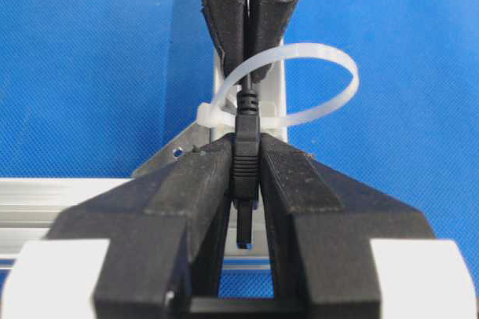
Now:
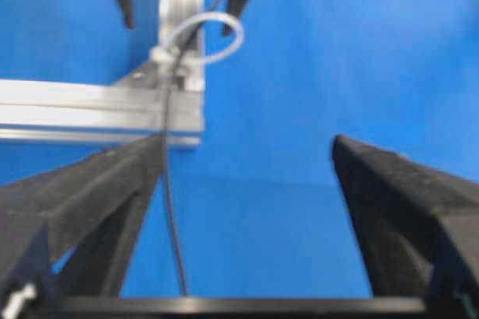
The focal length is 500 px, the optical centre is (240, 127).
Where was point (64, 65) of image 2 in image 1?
[64, 128]
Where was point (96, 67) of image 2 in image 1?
[114, 127]
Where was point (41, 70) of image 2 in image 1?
[27, 139]
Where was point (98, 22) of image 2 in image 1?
[119, 51]
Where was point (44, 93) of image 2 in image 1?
[11, 196]
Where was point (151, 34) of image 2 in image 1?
[200, 64]
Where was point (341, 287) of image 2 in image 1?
out of view
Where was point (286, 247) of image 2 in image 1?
out of view
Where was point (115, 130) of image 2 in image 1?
hidden
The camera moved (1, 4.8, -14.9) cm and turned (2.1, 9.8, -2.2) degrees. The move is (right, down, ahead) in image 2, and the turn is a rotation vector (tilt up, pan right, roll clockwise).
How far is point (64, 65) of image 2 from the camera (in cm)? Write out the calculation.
In image 1: (64, 128)
Lens distortion: small
Corrected for the turn = (64, 128) rotated by (-2.1, -9.8, 2.2) degrees = (-40, 138)
Shift in x = -40 - 64 = -104 px
Pixels from centre = -40 - 240 = -280 px
Depth = (focal length * move right - pixels from centre * move ahead) / shift = (500 * 1 - (-280) * (-14.9)) / (-104) = (500 - 4172) / (-104) = -3672 / (-104) = 35.3 cm
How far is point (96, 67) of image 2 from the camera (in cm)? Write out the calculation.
In image 1: (114, 127)
Lens distortion: small
Corrected for the turn = (114, 127) rotated by (-2.1, -9.8, 2.2) degrees = (18, 139)
Shift in x = 18 - 96 = -78 px
Pixels from centre = 18 - 240 = -222 px
Depth = (focal length * move right - pixels from centre * move ahead) / shift = (500 * 1 - (-222) * (-14.9)) / (-78) = (500 - 3307.8) / (-78) = -2807.8 / (-78) = 36.0 cm
